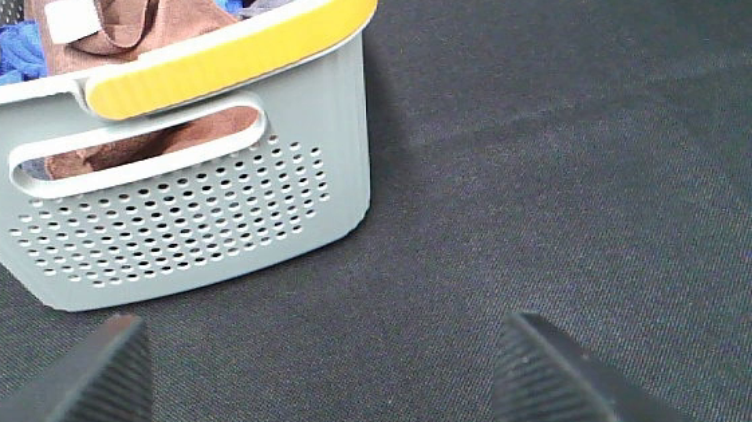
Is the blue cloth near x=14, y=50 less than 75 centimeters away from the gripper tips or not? Yes
